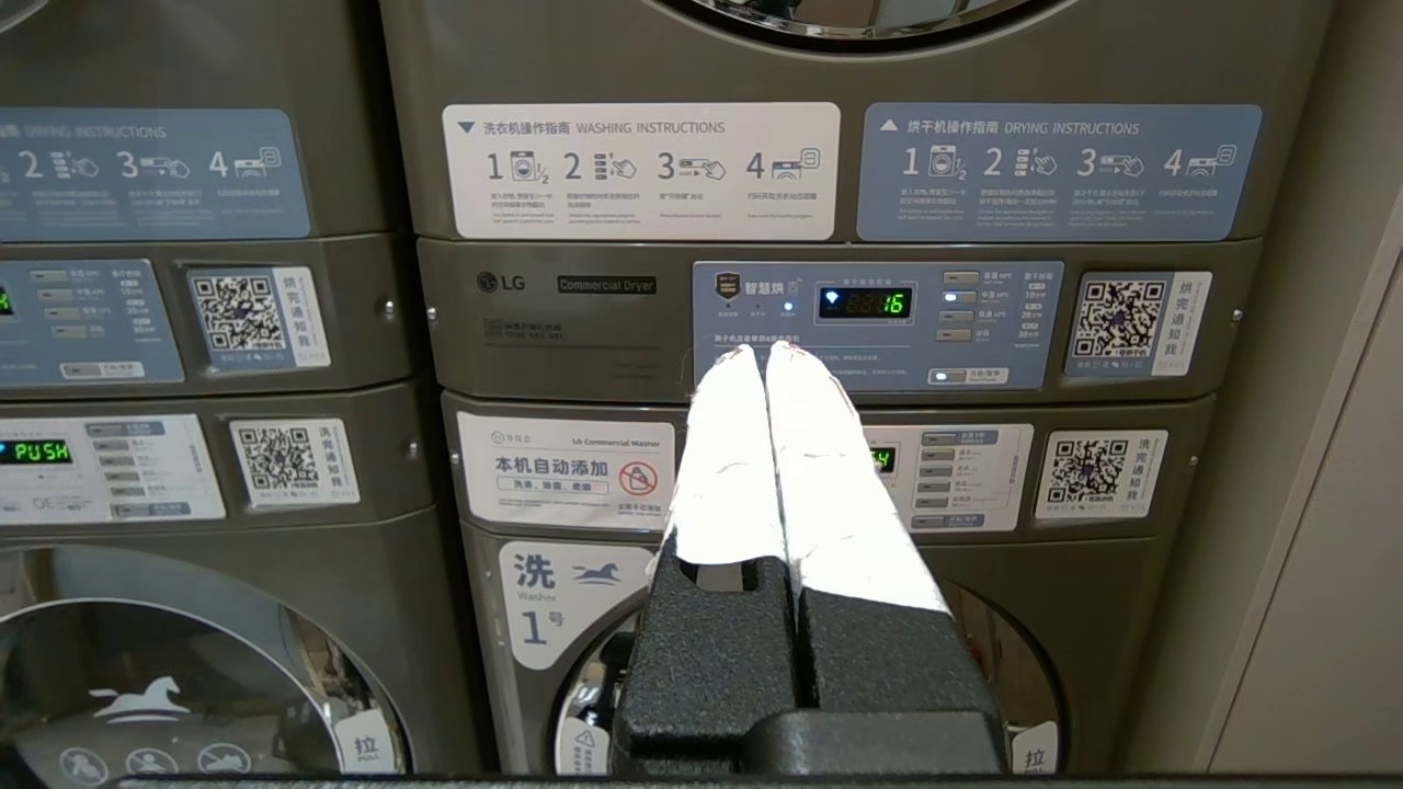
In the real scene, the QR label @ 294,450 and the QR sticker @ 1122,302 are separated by 28 inches, point to point.
